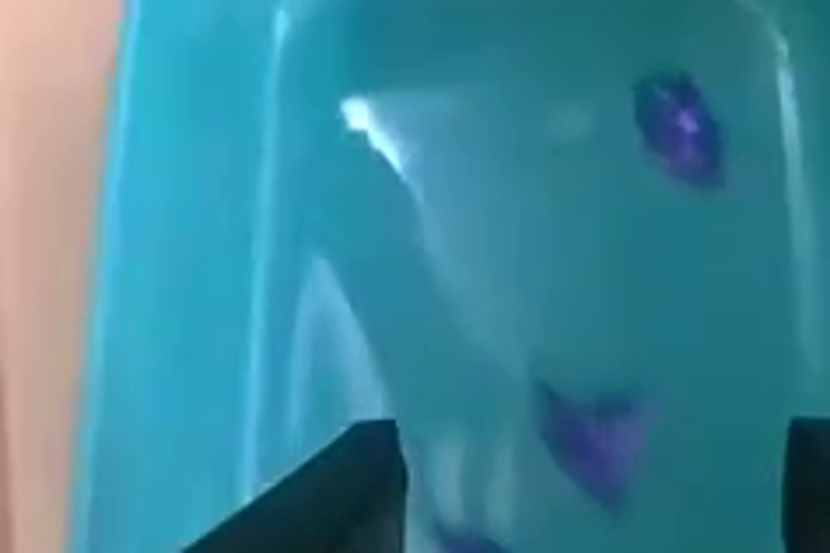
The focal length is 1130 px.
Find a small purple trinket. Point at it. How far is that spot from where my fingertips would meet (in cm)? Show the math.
Where the fingertips would meet: at (610, 464), depth ≈ 10.9 cm
Small purple trinket: at (677, 127), depth ≈ 23.2 cm
Ahead = object depth - fingertip depth = 23.2 - 10.9 = 12.3 cm
Right of the fingertips ≈ 2.6 cm
Down from the fingertips ≈ -4.8 cm
Total distance = √(ahead² + right² + down²) = √(12.3² + 2.6² + (-4.8)²) = 13.5 cm
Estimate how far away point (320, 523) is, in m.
0.079
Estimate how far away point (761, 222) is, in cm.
22.6
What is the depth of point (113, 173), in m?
0.174
